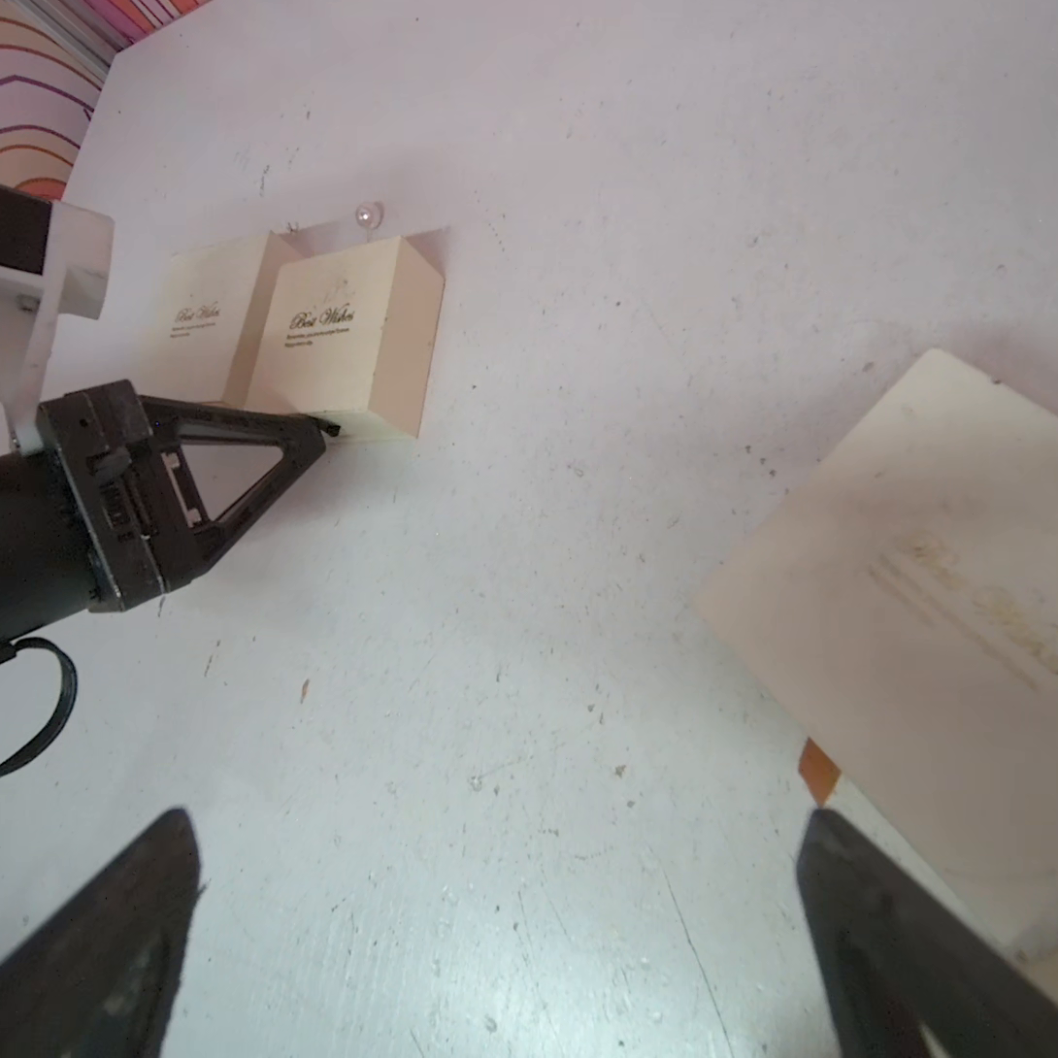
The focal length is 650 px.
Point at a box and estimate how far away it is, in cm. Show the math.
Position in the image: (349, 336)
Edge pixels: (332, 421), (364, 245)
Apparent span = sqrt((364 - 332)**2 + (421 - 245)**2) = 179 px
Real span ~ 8.1 cm
Depth = focal length * real span / apparent span = 650 * 8.1 / 179 = 29.4 cm
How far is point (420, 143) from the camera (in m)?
0.37
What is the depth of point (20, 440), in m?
0.23
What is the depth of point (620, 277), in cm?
27.4
